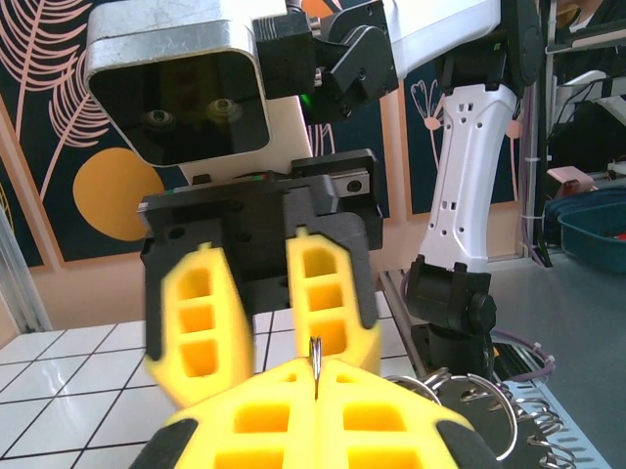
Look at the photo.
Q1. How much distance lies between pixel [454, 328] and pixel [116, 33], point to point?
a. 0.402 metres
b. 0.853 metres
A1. a.

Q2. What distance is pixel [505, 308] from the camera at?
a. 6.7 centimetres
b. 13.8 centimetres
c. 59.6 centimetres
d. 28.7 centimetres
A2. c.

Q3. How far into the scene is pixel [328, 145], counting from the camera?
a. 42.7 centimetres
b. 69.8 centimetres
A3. b.

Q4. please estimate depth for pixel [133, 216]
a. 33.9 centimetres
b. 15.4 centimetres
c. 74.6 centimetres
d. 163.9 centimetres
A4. c.

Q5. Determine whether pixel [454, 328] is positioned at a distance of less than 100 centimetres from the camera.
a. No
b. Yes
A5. b.

